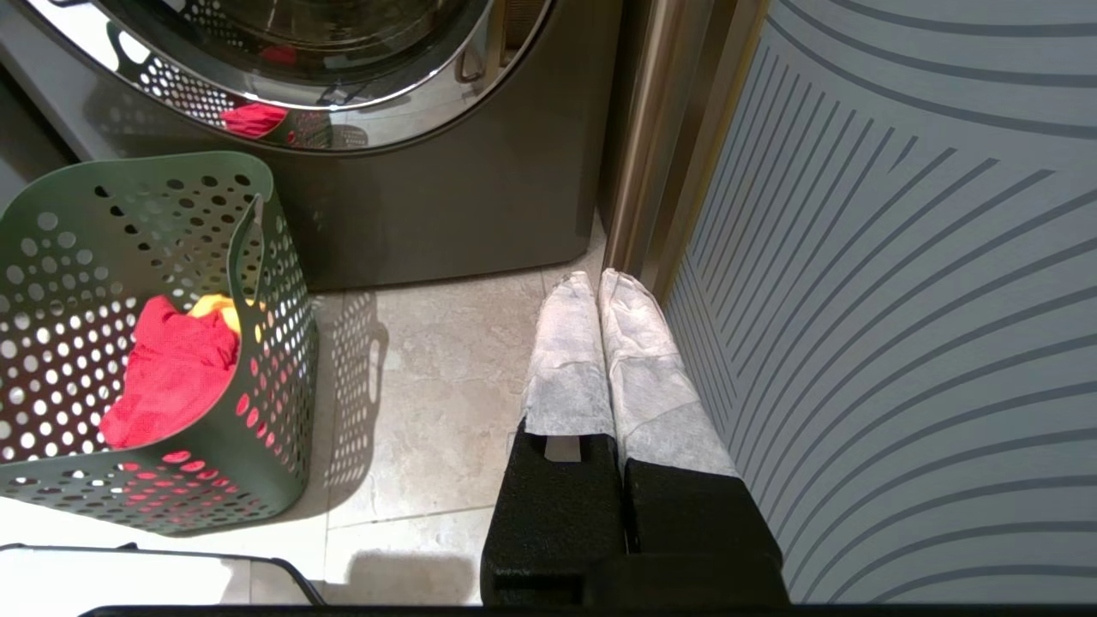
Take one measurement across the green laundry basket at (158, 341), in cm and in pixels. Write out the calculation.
Actual size: about 43.5 cm
Edge pixels: (158, 157), (158, 532)
Size in the image = 532 - 157 = 375 px
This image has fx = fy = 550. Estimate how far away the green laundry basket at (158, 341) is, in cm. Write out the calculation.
Depth = focal length * actual size / size in the image = 550 * 43.5 / 375 = 63.8 cm
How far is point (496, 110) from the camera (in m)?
0.68
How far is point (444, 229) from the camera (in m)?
0.82
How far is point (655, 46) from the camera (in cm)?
22.5
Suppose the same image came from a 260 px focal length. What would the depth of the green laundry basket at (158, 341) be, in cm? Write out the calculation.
Depth = focal length * actual size / size in the image = 260 * 43.5 / 375 = 30.2 cm
